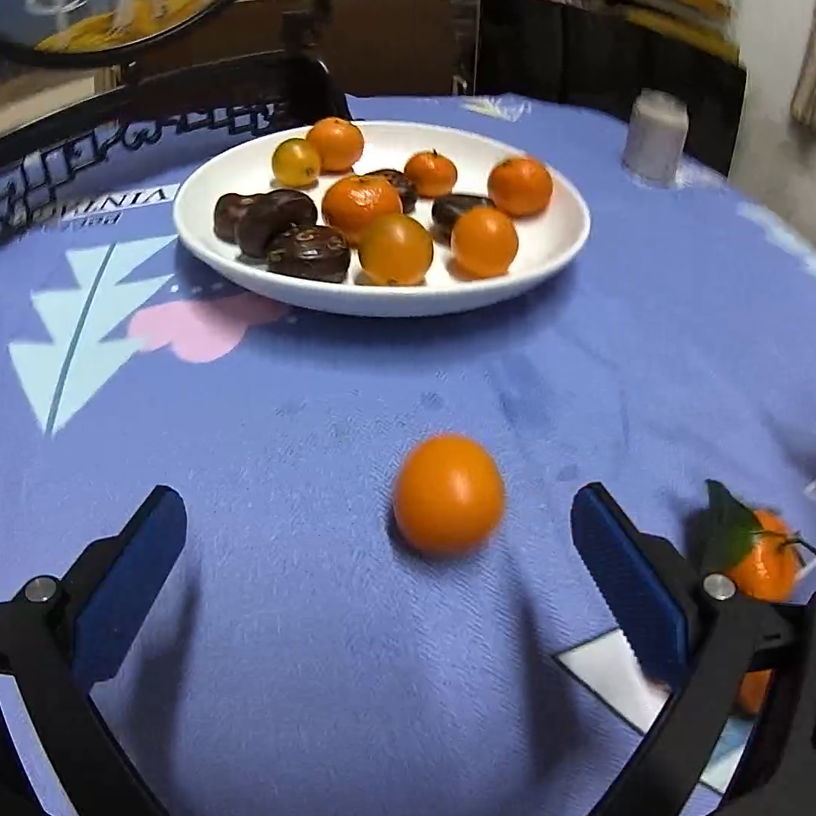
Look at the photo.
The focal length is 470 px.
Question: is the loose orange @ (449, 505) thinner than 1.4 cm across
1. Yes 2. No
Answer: 2. No

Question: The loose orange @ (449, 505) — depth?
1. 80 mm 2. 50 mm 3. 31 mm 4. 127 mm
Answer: 4. 127 mm

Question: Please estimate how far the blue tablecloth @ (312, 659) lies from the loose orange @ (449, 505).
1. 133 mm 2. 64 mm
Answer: 2. 64 mm

